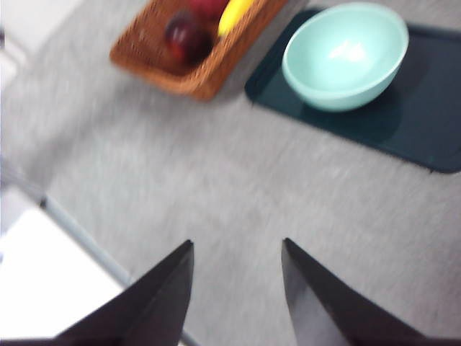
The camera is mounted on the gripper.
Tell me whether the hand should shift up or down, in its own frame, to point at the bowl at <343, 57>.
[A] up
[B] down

[A]

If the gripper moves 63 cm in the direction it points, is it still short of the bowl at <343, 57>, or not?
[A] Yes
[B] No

[B]

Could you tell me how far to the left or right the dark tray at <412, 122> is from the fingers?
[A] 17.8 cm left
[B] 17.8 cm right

[B]

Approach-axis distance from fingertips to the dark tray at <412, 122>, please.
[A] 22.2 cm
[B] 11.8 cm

[A]

